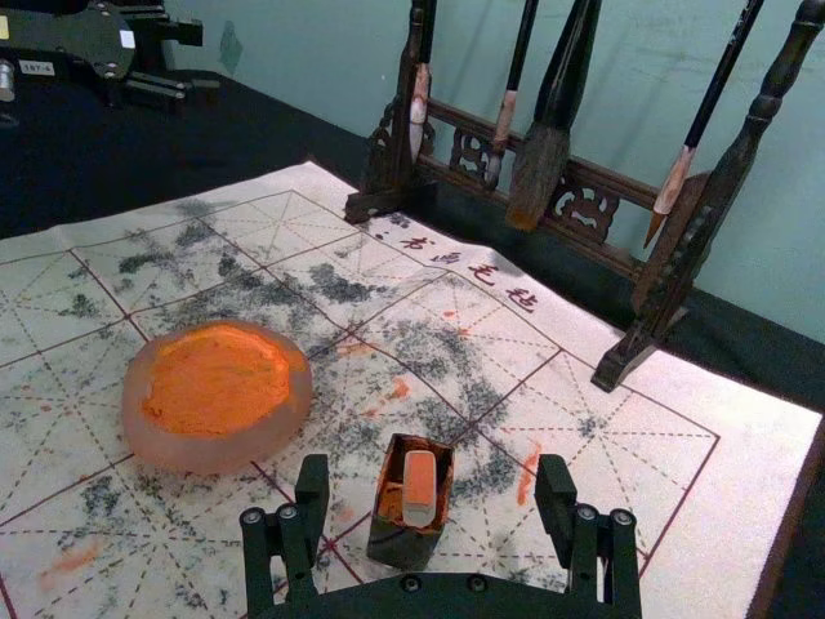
To fit around the upright block, the fingers should spread 1.1 centimeters.
The real-world length of the upright block comes to approximately 2.6 centimeters.
The camera is separated from the dish by 26.1 centimeters.
The box is at a depth of 19.3 centimeters.
